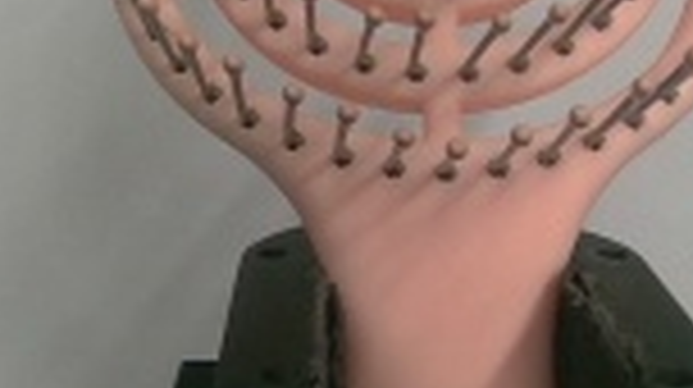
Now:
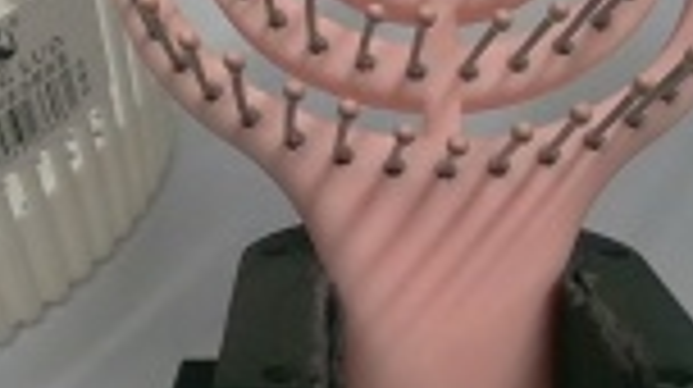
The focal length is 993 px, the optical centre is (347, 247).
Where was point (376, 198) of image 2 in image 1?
moved
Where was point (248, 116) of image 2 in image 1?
moved
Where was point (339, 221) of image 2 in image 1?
moved
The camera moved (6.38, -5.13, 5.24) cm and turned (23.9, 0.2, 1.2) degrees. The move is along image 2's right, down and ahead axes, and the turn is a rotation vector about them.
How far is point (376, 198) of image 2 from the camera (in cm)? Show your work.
In image 1: it moved, so can't triangulate
Depth ≈ 8.6 cm
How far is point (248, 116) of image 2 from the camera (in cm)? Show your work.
In image 1: it moved, so can't triangulate
Depth ≈ 8.5 cm
